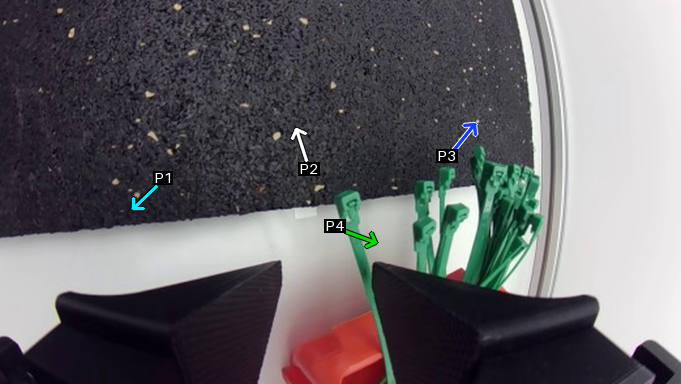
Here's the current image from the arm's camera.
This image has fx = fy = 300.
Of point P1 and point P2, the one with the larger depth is point P2.
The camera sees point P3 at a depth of 24.5 cm.
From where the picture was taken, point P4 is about 20.8 cm away.
